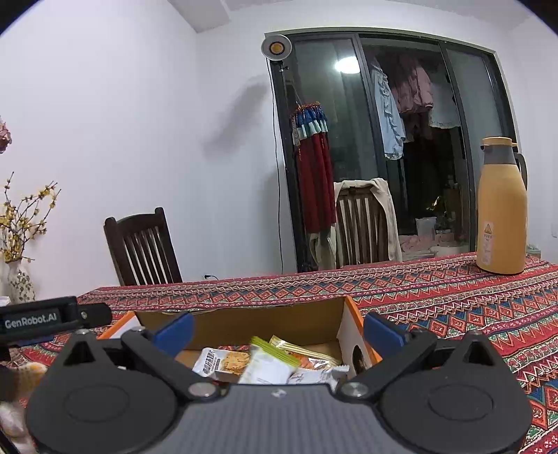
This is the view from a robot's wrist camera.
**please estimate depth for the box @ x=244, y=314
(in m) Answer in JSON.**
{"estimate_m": 0.34}

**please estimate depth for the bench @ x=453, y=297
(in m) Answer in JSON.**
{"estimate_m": 0.39}

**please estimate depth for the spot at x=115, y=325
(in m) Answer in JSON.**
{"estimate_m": 0.30}

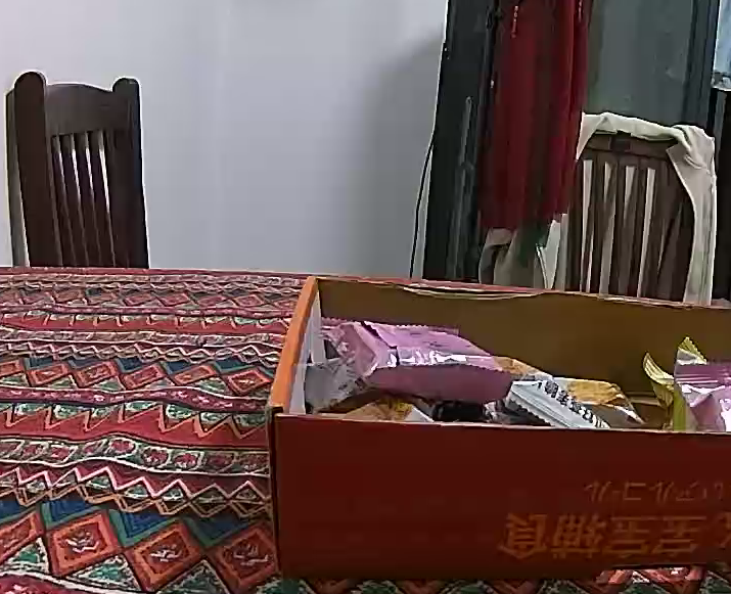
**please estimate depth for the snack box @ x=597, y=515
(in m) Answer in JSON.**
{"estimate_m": 0.27}

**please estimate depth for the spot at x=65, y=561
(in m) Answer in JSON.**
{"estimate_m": 0.28}

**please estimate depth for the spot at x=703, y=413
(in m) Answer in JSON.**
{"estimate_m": 0.33}

